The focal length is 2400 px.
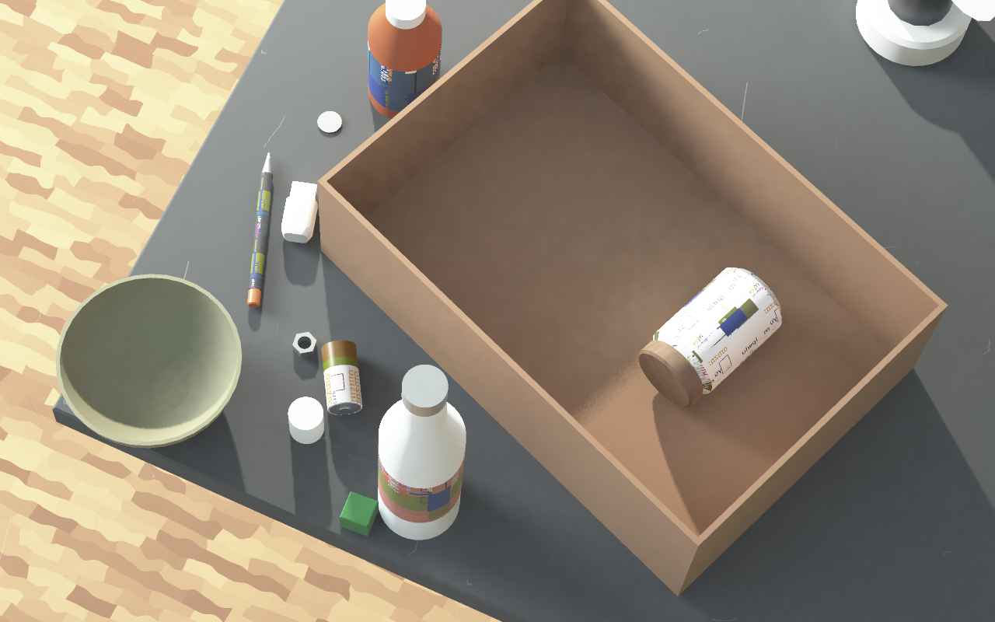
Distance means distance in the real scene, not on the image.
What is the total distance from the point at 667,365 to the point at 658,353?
12mm

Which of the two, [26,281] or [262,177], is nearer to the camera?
[262,177]

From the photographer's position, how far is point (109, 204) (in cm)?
282.1

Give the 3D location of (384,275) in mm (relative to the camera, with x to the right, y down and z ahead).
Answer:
(-83, -26, 1760)

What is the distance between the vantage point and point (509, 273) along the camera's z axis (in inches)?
72.29

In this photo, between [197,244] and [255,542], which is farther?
[255,542]

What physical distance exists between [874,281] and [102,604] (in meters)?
1.170

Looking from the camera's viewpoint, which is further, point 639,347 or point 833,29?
point 833,29

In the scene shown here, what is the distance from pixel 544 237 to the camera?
184.9 cm

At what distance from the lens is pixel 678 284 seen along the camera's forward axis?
1839mm

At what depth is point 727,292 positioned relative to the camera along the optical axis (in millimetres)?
1774

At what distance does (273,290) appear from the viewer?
182.4cm

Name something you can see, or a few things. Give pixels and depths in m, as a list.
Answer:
- bottle (420, 457): 1.610 m

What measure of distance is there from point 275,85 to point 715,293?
1.288 ft

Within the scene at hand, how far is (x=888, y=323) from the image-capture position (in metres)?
1.795

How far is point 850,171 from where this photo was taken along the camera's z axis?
1888mm

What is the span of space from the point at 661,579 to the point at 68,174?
1.306 metres

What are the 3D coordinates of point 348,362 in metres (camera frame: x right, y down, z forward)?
(-0.110, 0.038, 1.778)
